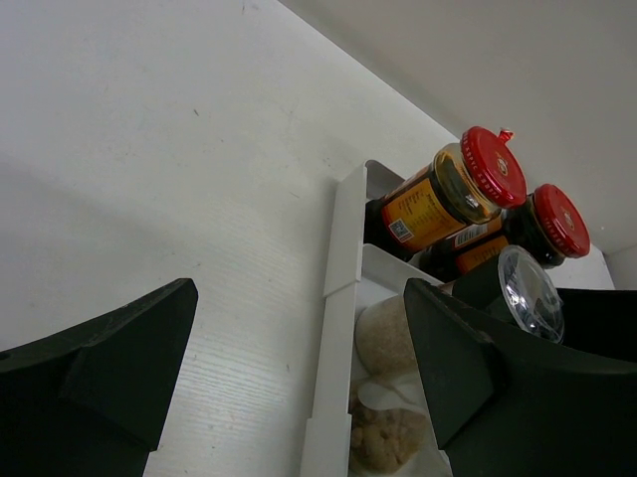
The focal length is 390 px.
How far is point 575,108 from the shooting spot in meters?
0.553

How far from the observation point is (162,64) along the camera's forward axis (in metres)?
0.317

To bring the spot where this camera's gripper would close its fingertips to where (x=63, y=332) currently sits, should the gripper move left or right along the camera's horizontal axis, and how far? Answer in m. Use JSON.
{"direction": "left", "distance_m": 0.054}

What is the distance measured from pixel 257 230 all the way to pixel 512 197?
184 millimetres

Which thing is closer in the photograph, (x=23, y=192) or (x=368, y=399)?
(x=23, y=192)

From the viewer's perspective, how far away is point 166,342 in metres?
0.121

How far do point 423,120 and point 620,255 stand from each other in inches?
22.95

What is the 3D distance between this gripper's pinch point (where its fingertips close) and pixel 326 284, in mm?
162

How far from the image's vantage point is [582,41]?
0.478 metres

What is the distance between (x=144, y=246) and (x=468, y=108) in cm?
51.9

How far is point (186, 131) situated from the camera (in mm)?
302

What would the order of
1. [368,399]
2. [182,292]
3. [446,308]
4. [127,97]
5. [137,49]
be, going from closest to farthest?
[446,308], [182,292], [368,399], [127,97], [137,49]

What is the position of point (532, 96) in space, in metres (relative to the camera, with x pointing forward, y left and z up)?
(0.547, -0.316, 0.210)

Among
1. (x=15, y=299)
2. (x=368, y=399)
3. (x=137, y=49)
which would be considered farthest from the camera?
(x=137, y=49)

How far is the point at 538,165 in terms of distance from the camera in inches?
25.48

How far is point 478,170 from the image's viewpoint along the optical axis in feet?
0.842

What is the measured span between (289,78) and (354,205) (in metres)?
0.176

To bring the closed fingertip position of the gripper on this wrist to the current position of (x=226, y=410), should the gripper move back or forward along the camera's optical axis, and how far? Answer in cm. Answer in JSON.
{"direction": "forward", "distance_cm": 8.1}

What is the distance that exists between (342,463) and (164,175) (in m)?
0.218

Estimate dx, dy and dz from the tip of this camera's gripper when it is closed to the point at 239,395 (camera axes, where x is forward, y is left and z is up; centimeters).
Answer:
(8.9, 4.0, -7.7)

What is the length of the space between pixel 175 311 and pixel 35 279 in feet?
0.411

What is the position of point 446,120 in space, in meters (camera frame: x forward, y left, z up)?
(0.596, -0.208, 0.191)

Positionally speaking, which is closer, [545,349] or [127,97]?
[545,349]

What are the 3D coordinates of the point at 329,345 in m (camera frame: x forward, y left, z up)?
(0.275, -0.013, -0.072)

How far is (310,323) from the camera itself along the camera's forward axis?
292 millimetres

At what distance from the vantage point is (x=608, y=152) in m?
0.607

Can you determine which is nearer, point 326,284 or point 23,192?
point 23,192
